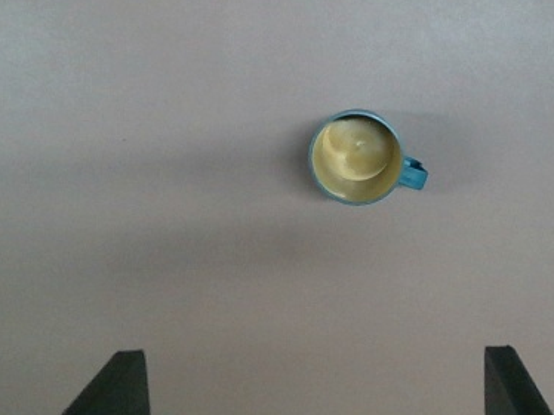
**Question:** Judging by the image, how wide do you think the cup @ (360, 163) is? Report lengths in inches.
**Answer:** 3.6 inches wide.

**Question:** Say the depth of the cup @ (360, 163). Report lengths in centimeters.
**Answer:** Maybe 59.5 centimeters.

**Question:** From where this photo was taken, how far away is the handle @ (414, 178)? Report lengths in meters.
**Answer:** The depth is 0.567 meters.

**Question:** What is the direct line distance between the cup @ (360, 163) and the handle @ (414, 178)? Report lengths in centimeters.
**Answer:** Close to 6.1 centimeters.

